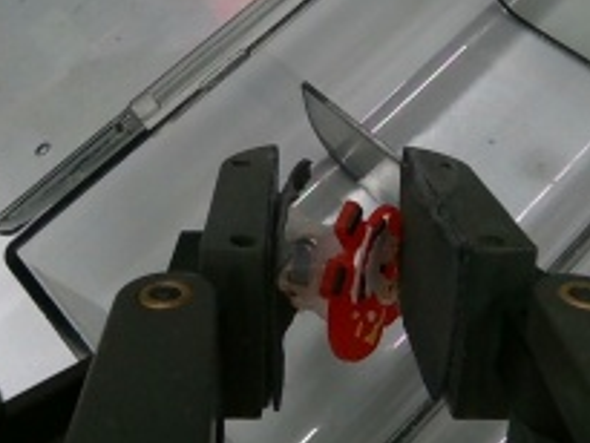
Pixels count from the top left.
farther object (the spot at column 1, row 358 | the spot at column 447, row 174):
spot at column 1, row 358
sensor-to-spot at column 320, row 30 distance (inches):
6.4
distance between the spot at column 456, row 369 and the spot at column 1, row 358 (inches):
4.1
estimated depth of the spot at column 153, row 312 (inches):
2.8
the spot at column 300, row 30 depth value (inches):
6.4
